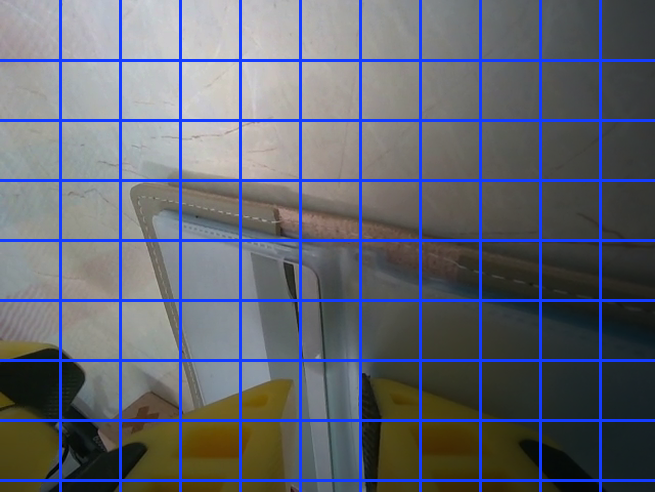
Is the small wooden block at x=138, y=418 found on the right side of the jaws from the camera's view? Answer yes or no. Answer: no
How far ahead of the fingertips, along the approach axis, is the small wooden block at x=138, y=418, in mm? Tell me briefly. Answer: The small wooden block at x=138, y=418 is 72 mm ahead.
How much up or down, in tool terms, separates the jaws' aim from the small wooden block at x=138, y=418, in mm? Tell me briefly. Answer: Shift 92 mm down to line up.
